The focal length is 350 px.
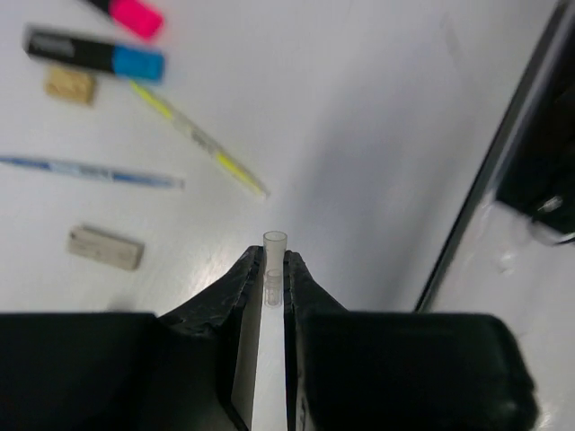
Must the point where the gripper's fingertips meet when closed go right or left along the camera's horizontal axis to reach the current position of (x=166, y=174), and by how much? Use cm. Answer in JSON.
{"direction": "left", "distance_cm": 9.2}

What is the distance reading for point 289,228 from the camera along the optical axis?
28.8cm

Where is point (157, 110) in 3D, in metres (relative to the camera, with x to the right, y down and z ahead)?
(-0.105, -0.088, 0.285)

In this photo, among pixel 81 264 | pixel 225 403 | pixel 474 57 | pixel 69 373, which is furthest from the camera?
pixel 474 57

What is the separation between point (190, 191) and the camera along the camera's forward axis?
28.5cm

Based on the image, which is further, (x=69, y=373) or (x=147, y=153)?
(x=147, y=153)

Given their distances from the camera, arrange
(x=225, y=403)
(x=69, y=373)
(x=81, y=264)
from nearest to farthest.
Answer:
(x=69, y=373), (x=225, y=403), (x=81, y=264)

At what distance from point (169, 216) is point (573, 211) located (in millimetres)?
332

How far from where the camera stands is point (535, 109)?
0.294 m

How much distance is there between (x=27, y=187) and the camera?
0.279 meters

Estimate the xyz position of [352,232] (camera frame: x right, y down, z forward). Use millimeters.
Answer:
(54, 11, 291)

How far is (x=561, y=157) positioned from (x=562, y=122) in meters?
0.028

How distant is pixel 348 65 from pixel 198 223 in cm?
18.0

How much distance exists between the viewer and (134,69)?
0.895 feet

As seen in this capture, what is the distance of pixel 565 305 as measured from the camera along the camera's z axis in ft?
0.965

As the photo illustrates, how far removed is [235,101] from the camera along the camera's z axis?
28.9 centimetres

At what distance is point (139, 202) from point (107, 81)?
4.04 inches

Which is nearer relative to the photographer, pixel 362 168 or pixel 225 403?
pixel 225 403

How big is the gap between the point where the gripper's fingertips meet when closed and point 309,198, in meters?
0.146

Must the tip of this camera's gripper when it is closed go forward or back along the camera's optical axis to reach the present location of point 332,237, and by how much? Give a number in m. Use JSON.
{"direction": "forward", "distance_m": 0.141}

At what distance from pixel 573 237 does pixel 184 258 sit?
1.060ft

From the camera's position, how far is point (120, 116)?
0.284m

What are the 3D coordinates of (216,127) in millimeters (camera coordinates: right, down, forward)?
(-58, -74, 288)

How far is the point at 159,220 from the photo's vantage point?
28.4cm

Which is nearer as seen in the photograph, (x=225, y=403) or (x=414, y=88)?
(x=225, y=403)

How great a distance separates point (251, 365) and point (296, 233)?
0.178 metres

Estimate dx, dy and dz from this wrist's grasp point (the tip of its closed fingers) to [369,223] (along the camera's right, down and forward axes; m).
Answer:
(0.074, -0.013, 0.142)
